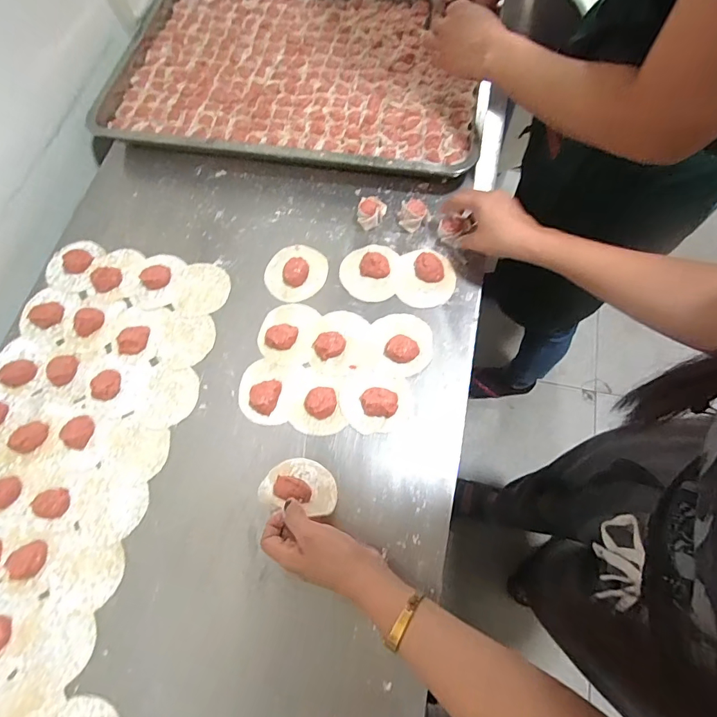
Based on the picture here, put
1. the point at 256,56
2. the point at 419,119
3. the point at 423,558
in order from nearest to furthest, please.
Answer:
the point at 423,558 < the point at 419,119 < the point at 256,56

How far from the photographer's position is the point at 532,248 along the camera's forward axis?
0.443 m

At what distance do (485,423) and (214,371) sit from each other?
90.5 centimetres

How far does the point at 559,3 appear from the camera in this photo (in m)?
1.065

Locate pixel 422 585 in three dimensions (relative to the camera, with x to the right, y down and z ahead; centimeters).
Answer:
(6.5, 22.7, 44.4)

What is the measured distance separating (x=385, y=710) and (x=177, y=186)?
2.256ft

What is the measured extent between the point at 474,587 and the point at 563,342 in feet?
2.136

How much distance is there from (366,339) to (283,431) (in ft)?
0.483

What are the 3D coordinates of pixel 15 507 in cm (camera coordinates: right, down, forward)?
(-38.3, 16.5, 50.1)

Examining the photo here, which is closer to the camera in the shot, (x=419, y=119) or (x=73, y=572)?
(x=73, y=572)

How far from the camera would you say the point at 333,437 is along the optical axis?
1.628 ft

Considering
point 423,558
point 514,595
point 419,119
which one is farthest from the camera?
point 514,595

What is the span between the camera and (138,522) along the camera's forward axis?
19.10 inches

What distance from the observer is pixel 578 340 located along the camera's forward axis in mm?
1322

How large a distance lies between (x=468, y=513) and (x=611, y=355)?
0.605m

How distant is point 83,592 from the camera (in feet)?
1.529

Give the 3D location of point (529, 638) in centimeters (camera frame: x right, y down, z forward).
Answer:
(40.1, 65.1, 103.0)

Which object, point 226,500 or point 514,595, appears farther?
point 514,595

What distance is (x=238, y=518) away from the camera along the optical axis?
1.575 ft

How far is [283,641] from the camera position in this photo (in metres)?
0.436

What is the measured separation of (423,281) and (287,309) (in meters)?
0.180

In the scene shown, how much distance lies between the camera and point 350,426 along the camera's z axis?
49.7cm

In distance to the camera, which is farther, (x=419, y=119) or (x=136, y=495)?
(x=419, y=119)
